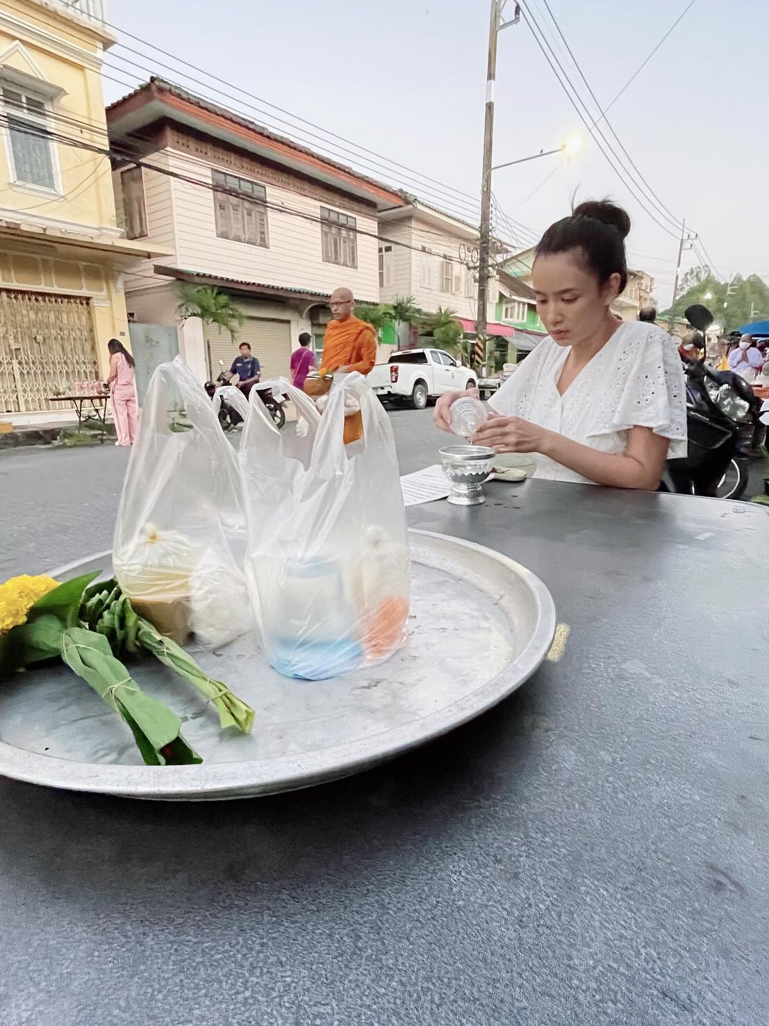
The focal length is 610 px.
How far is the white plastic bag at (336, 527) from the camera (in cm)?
57.5
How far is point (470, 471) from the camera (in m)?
1.333
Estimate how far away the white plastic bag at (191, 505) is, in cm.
64.9
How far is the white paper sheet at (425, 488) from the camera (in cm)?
150.1
